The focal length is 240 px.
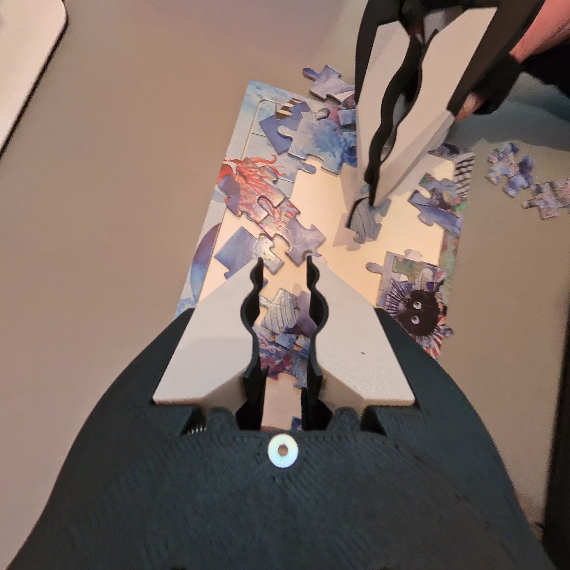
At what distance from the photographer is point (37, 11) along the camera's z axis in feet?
0.646

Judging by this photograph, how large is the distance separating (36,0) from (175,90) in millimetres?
132

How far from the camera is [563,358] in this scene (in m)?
0.210

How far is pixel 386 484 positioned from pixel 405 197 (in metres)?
0.223

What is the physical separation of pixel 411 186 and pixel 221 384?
0.230m

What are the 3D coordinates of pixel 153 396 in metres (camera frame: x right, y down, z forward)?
(-0.035, 0.030, 0.063)

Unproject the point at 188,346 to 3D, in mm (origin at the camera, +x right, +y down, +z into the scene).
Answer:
(-31, 20, 78)

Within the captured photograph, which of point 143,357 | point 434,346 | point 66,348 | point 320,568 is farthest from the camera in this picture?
point 434,346

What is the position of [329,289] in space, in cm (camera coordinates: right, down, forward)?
(1.9, 0.2, 10.5)

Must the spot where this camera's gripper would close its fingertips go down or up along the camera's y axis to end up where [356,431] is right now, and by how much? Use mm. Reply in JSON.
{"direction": "down", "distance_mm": 49}

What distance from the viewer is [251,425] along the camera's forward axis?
0.181m

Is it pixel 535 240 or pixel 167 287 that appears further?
pixel 535 240

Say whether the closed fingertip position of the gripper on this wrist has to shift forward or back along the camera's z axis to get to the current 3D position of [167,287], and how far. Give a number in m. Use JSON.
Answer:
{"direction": "forward", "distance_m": 0.035}

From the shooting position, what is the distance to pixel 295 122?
0.690ft

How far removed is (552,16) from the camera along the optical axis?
5.26 inches

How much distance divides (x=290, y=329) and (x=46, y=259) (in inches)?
7.62

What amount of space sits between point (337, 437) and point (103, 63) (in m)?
0.312

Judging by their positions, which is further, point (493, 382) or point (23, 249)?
point (493, 382)

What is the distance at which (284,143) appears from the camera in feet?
0.682

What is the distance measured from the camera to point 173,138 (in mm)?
200

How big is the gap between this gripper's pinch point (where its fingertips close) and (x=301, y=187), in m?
0.089

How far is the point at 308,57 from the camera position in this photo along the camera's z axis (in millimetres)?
220

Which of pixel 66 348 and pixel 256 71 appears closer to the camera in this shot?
pixel 66 348

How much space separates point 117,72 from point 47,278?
180mm

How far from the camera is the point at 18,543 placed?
16.1 centimetres

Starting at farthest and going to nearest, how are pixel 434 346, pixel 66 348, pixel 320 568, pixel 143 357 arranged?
pixel 434 346, pixel 66 348, pixel 143 357, pixel 320 568

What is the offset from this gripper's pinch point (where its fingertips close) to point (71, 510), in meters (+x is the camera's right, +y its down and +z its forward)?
(-0.040, 0.058, -0.107)
